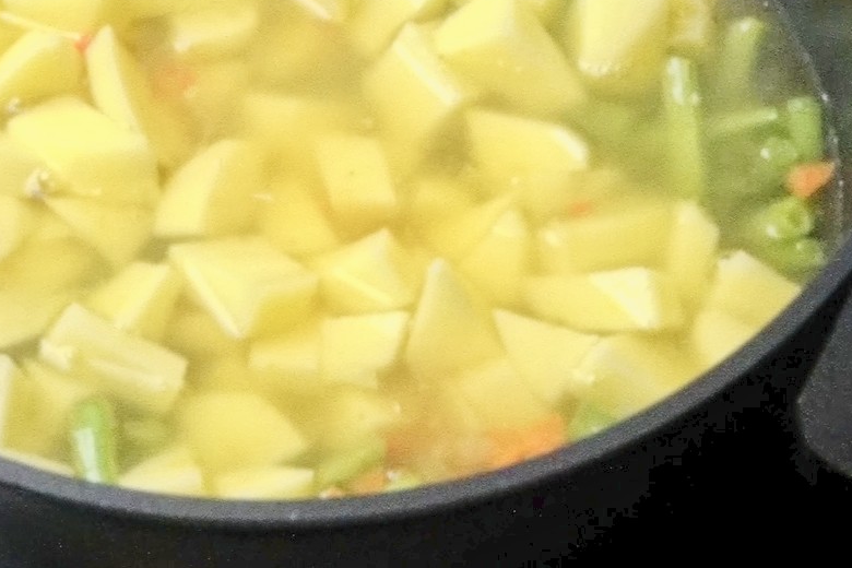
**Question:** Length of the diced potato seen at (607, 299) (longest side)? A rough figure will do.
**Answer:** 3 centimeters

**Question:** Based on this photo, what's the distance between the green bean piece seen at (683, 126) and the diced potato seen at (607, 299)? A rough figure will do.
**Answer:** 5 centimeters

